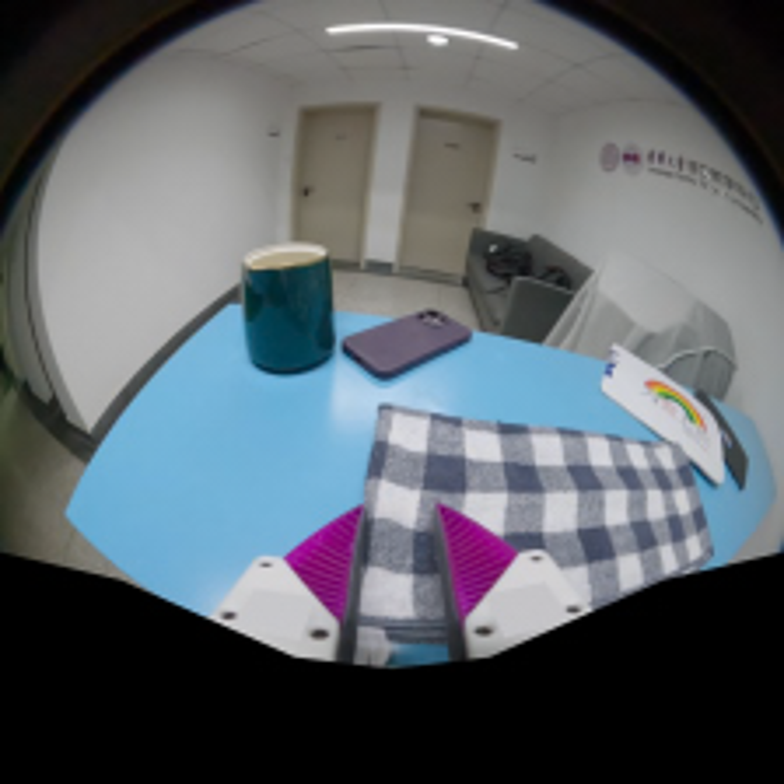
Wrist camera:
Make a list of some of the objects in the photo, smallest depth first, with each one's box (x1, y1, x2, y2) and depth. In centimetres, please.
1. checkered cloth: [360, 406, 714, 640], 18.7 cm
2. dark green mug: [242, 242, 336, 374], 25.5 cm
3. purple smartphone: [343, 308, 472, 378], 34.9 cm
4. gray sofa: [466, 228, 592, 343], 160.2 cm
5. black bag: [483, 245, 532, 284], 239.7 cm
6. beige door: [399, 108, 497, 276], 261.9 cm
7. beige door: [294, 105, 374, 262], 263.0 cm

